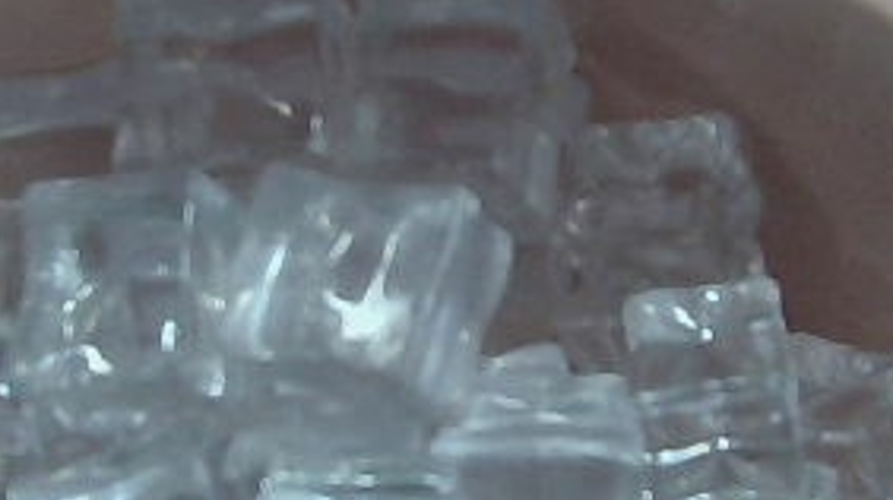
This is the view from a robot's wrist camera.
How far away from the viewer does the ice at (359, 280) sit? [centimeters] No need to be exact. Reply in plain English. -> The distance from the camera to the ice at (359, 280) is 15 centimeters.
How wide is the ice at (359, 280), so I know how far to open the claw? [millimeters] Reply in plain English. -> The ice at (359, 280) is approximately 28 millimeters in width.
